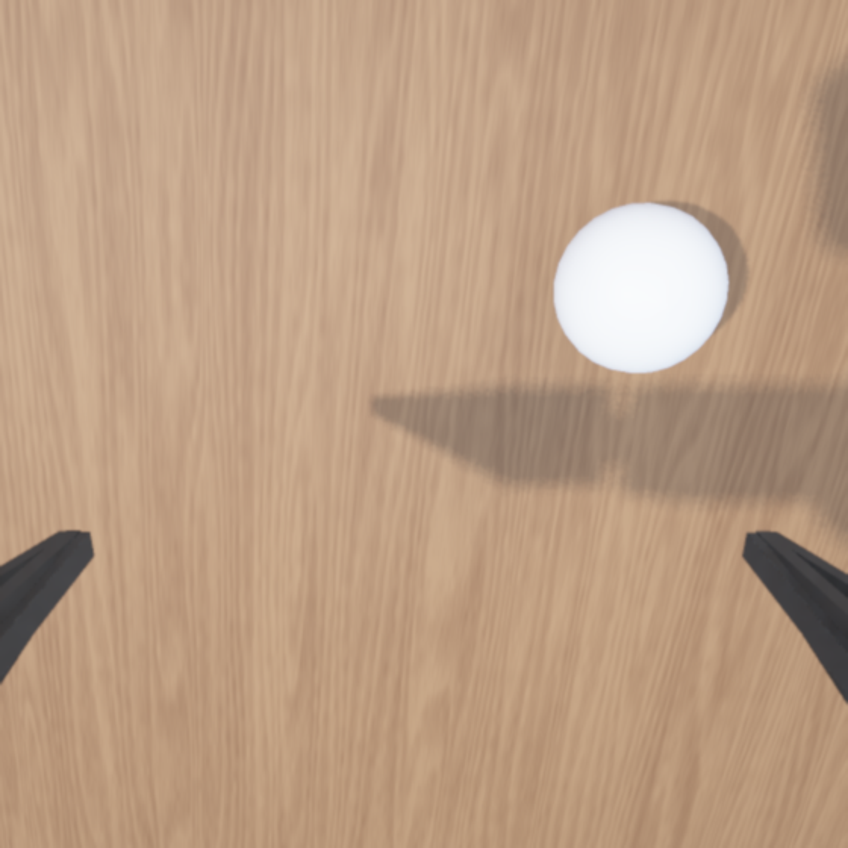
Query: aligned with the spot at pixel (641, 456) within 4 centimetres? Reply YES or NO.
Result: NO.
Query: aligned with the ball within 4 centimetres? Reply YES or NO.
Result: NO.
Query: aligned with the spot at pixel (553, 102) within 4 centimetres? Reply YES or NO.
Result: NO.
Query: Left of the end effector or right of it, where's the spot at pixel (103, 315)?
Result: Left.
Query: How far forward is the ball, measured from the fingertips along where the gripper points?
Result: About 4.9 centimetres.
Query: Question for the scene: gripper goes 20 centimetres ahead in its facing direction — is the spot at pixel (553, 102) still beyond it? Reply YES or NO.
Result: NO.
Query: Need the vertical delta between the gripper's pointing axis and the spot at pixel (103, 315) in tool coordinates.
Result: Up by 1.9 centimetres.
